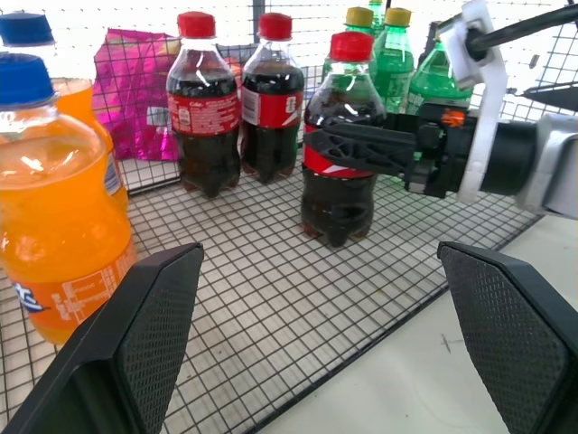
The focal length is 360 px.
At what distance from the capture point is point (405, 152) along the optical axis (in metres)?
0.22

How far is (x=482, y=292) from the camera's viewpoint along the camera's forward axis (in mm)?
82

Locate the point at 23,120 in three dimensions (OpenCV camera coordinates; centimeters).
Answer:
(-11.1, -4.1, 14.8)

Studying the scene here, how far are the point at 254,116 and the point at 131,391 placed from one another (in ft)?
0.99

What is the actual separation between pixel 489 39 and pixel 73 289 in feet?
0.82

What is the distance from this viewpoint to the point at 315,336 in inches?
9.18

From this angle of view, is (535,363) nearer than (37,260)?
Yes

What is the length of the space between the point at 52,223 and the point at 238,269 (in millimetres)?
143

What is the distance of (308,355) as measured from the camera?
22.2 cm

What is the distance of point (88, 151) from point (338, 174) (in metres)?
0.16

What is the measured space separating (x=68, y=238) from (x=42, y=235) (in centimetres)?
1.0

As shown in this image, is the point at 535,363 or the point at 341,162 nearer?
the point at 535,363

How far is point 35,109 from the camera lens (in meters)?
0.15

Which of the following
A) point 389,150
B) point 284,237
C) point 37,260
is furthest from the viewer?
point 284,237

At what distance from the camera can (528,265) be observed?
76 millimetres

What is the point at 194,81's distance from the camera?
29.3 cm

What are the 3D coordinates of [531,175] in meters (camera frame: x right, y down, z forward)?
(0.140, -0.025, 0.204)

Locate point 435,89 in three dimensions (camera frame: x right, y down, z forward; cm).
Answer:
(13.9, -12.2, 33.4)

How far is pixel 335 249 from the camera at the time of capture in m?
0.31

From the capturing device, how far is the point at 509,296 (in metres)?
0.07

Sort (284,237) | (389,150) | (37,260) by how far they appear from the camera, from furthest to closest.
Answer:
(284,237) > (389,150) > (37,260)

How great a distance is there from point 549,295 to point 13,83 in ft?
0.61
